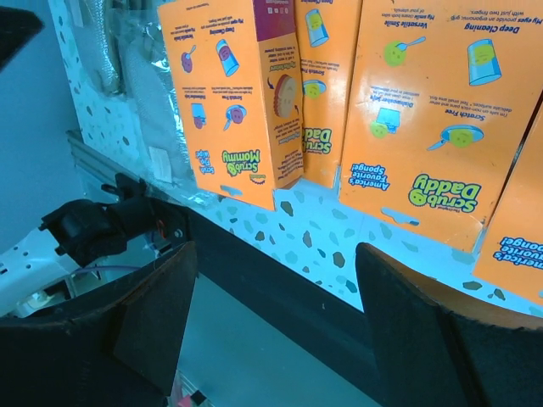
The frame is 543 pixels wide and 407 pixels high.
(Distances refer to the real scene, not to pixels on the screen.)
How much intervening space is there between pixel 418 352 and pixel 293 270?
1.054ft

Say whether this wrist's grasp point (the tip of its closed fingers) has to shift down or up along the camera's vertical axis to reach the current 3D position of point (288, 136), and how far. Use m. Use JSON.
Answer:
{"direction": "up", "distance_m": 0.070}

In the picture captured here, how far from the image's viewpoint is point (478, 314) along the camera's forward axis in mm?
69

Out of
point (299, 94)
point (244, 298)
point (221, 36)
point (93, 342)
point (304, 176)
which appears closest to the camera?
point (93, 342)

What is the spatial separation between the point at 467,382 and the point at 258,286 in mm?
401

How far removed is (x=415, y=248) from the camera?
286mm

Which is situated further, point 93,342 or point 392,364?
point 392,364

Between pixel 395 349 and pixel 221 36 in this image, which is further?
pixel 221 36

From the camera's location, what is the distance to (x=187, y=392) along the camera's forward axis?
0.807 m

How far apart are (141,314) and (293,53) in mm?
196

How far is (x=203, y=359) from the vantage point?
69.0cm

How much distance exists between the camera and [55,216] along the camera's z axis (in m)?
0.452

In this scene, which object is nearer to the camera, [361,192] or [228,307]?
[361,192]

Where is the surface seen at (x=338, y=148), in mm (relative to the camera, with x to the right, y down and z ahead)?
(45, -44, 248)

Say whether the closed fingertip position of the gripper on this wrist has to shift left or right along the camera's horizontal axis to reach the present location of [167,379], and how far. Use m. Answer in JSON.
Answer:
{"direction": "left", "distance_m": 0.036}

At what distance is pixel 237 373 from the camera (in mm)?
603

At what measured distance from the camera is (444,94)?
0.188 metres

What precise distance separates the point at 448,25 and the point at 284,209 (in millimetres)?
235

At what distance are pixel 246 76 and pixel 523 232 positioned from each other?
19.3cm

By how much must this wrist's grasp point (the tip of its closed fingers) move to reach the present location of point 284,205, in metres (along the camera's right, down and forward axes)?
(0.008, -0.021, 0.217)

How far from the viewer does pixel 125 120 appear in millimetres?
521

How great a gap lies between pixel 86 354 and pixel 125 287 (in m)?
0.028

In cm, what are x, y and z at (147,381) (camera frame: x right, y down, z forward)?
(-3.7, 4.9, 9.4)

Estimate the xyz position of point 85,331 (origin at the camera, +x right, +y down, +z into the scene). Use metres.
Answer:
(-0.037, 0.024, 0.064)

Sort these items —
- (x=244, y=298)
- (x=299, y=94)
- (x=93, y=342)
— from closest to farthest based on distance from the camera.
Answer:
1. (x=93, y=342)
2. (x=299, y=94)
3. (x=244, y=298)

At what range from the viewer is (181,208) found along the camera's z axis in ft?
1.670

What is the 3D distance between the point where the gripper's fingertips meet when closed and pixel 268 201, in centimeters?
10.9
